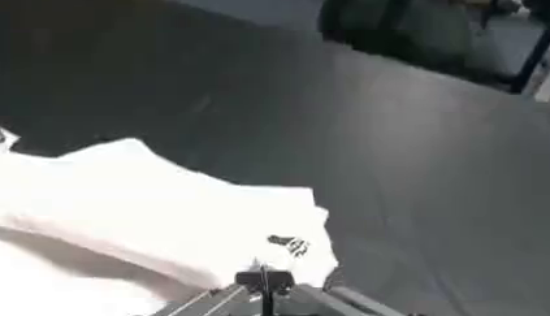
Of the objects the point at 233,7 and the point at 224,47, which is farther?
the point at 233,7

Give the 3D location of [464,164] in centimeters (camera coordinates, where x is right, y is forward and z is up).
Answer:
(17.9, 41.5, -0.7)

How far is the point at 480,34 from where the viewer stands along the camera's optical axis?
290.6 centimetres

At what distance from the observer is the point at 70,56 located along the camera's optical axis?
1.484 ft

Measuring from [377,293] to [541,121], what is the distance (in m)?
0.343

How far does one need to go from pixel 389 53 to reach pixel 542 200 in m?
1.226

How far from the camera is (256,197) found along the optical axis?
325 millimetres

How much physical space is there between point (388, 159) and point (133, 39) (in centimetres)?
32.6

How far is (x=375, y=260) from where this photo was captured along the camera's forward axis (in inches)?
12.15

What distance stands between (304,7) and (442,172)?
9.257ft

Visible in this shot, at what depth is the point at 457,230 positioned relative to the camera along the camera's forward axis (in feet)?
1.132

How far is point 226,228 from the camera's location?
0.282m

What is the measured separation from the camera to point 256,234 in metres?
0.286

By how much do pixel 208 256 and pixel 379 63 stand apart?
0.396 meters

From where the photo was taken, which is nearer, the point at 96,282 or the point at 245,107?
the point at 96,282

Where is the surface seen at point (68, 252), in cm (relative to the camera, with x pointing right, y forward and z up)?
(-13.4, 26.3, -6.2)

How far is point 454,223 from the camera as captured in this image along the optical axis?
0.352 metres

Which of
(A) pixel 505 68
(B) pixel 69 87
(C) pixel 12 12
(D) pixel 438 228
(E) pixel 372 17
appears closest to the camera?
(D) pixel 438 228

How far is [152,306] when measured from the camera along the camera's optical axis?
24.5cm

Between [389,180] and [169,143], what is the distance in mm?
195

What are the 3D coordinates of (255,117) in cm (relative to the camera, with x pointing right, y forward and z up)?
(-2.0, 41.8, 3.9)

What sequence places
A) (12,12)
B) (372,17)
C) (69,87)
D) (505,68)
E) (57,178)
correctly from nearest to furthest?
(57,178), (69,87), (12,12), (372,17), (505,68)

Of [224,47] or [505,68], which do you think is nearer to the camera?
[224,47]
